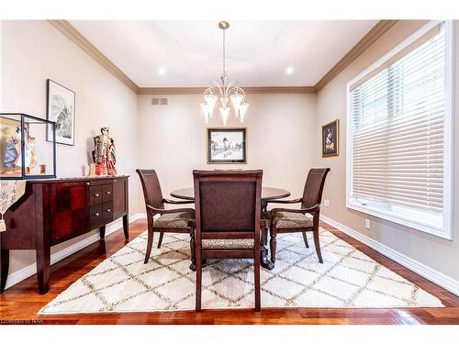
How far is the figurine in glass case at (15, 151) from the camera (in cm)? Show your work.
Endpoints: (27, 124), (27, 173)
Actual span ≈ 41.9 cm
Span in the image = 173 − 124 = 49 px
Focal length ≈ 210 px
Distance = focal length × actual span / span in the image = 210 × 41.9 / 49 = 179.6 cm
